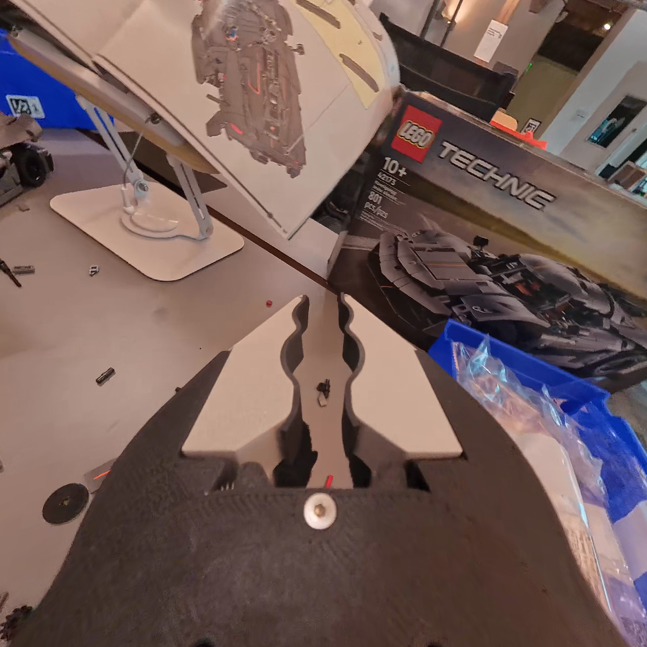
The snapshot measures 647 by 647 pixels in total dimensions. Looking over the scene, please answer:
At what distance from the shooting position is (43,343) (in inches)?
10.13

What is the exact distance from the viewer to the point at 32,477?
7.73 inches

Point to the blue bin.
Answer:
(518, 371)

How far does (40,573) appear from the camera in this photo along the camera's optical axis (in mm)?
170

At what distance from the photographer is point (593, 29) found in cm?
469.9

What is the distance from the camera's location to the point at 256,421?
0.228ft

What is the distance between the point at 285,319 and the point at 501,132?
311 millimetres

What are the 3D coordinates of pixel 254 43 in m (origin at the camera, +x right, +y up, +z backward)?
(-0.059, 0.239, -0.232)

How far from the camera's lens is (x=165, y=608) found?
39 millimetres

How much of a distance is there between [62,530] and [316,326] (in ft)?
0.969

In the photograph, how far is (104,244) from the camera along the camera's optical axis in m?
0.355

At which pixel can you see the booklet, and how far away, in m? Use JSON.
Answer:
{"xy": [245, 105], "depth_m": 0.236}

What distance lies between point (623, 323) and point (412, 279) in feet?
0.712

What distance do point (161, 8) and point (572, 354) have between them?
21.31 inches

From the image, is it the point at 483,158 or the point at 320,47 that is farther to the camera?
the point at 483,158

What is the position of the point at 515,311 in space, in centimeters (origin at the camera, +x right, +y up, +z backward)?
(23.1, 1.5, -32.6)

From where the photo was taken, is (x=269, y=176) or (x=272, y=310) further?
(x=272, y=310)

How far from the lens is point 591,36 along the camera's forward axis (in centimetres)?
473.4

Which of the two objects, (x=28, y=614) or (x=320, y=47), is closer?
(x=28, y=614)
